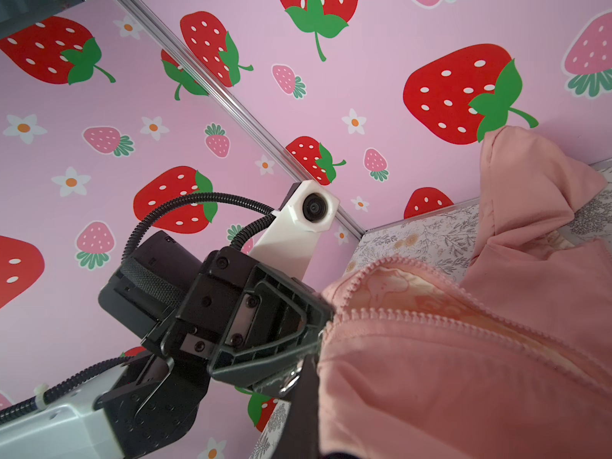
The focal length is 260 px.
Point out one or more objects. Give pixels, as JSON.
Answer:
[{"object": "small scalloped zipper teeth", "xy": [432, 319]}]

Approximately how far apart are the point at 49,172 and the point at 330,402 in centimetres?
78.1

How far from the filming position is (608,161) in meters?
0.367

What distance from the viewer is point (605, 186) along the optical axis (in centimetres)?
33.5

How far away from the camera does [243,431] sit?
25.93 inches

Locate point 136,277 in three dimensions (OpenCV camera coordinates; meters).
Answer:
(-0.124, 0.033, 0.199)

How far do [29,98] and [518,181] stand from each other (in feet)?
3.139

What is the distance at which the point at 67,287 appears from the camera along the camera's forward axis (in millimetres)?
570

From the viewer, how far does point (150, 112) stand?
0.698m

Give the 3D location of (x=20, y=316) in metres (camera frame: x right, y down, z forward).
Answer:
(-0.547, 0.157, 0.535)

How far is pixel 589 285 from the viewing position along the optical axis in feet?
0.806

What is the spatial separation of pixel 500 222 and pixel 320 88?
45.2 centimetres

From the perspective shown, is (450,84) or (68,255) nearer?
(450,84)

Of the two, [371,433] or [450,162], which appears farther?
[450,162]

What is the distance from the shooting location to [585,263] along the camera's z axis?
261 mm

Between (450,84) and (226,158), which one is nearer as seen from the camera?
(450,84)

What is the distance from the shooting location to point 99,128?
644 mm

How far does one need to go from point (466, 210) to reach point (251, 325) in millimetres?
540
